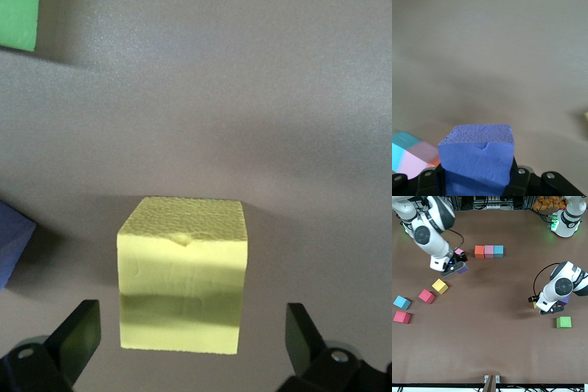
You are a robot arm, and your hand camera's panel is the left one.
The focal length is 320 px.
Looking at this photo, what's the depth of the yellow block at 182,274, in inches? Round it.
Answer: around 6 in
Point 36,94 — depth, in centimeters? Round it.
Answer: around 18 cm
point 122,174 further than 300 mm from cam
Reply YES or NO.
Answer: NO
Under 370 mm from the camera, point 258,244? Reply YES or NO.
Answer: YES
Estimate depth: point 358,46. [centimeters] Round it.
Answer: around 16 cm
